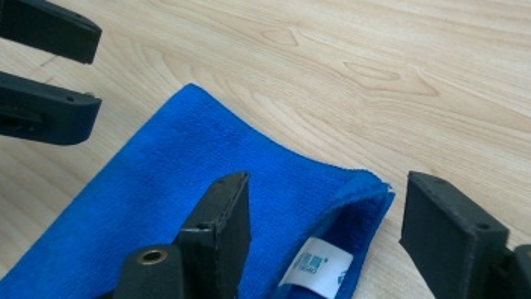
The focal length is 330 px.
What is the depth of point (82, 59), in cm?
18.1
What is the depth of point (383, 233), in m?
0.15
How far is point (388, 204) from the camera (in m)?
0.14
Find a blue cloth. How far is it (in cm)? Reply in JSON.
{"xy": [317, 200], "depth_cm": 14.9}
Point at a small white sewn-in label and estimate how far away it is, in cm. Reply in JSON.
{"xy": [317, 271], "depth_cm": 12.9}
